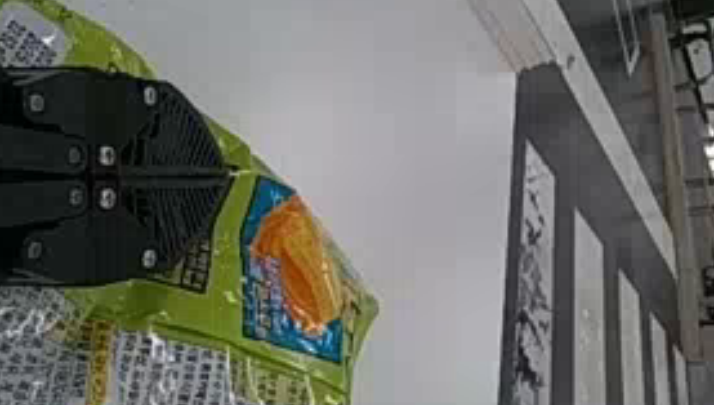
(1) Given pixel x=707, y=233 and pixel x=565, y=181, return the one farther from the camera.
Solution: The farther one is pixel x=707, y=233.
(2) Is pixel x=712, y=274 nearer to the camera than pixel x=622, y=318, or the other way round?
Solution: Pixel x=622, y=318, by the look of it.
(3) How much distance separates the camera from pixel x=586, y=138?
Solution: Somewhere near 12.1 ft.
